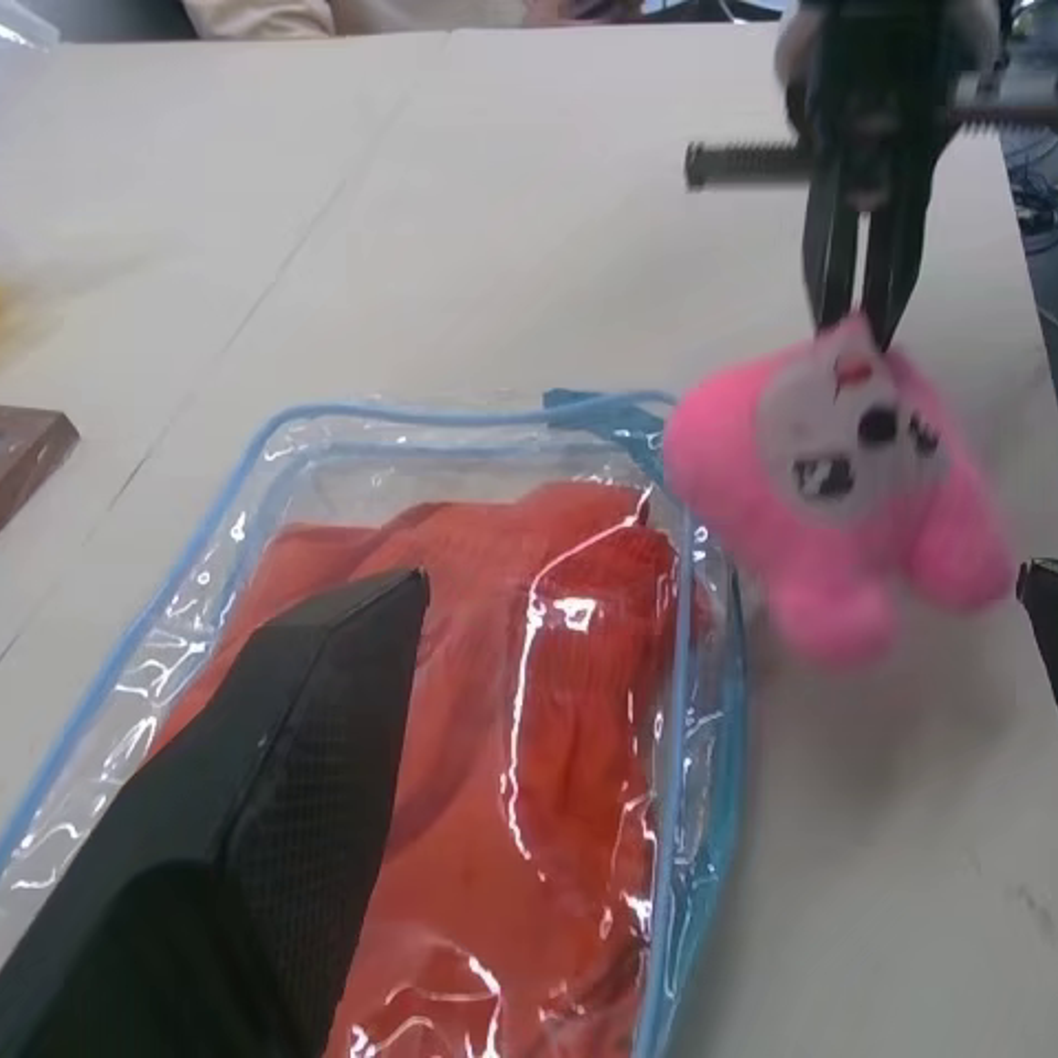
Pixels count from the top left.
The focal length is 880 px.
Which way should I slide the picture under the crop box to centre the pink plush charm, right or left?
A) right
B) left
Answer: B
To get the pink plush charm out of the picture by the shortest sideways route, do I slide it left or right?
A) left
B) right
Answer: B
